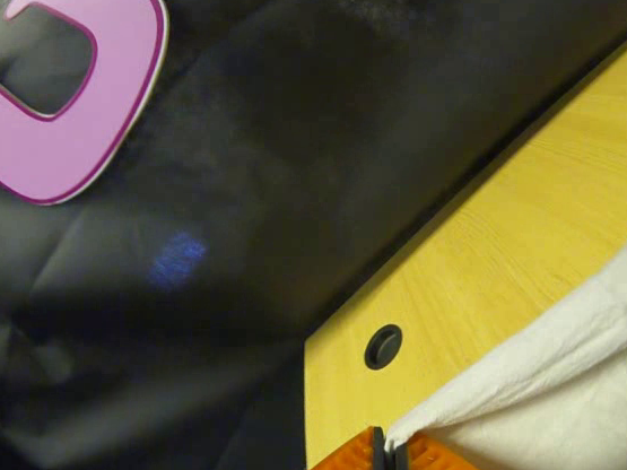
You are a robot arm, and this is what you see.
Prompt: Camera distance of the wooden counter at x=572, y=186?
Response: 0.249 meters

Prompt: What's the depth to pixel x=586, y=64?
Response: 0.321 meters

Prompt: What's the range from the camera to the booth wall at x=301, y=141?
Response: 0.324 meters

